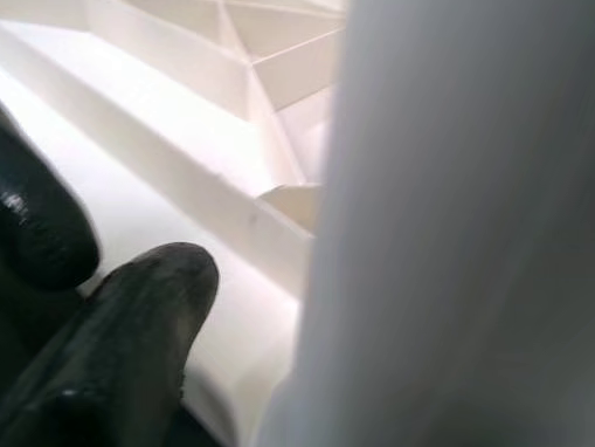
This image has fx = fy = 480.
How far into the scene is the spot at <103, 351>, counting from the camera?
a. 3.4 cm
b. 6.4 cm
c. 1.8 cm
b. 6.4 cm
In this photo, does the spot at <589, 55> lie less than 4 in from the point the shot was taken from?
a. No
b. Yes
b. Yes
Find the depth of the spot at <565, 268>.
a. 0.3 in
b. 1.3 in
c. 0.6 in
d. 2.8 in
d. 2.8 in
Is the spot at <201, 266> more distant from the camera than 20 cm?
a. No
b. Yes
a. No
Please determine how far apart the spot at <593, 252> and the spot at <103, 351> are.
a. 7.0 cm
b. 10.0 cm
a. 7.0 cm
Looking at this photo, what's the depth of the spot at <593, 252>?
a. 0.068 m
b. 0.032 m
a. 0.068 m
